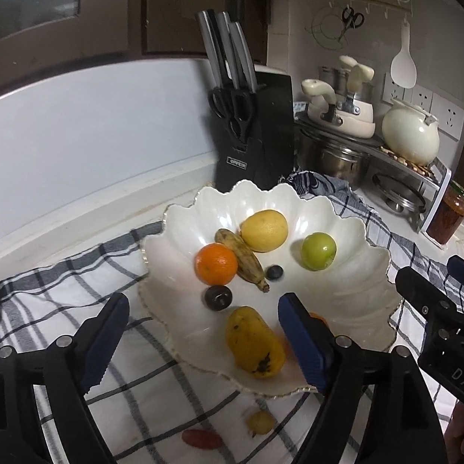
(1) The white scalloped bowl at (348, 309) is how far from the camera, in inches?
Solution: I'd say 8.7 inches.
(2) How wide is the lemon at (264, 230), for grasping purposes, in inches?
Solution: My estimate is 2.4 inches.
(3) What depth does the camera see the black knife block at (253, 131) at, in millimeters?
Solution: 330 millimeters, roughly.
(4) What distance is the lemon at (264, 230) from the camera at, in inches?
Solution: Close to 10.9 inches.
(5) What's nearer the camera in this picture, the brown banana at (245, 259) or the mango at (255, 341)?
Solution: The mango is the nearer one.
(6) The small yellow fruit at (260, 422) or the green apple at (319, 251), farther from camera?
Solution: The green apple lies farther out.
